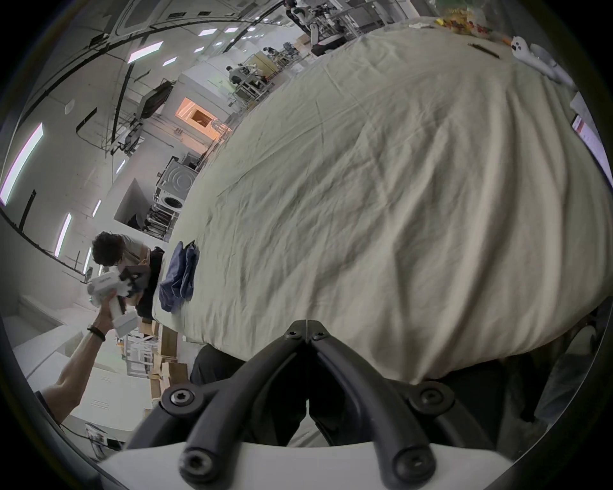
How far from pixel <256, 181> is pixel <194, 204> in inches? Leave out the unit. 25.6
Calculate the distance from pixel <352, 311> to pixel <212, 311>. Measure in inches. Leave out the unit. 10.5
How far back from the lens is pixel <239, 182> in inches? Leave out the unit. 16.5
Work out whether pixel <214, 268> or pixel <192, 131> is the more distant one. pixel <192, 131>
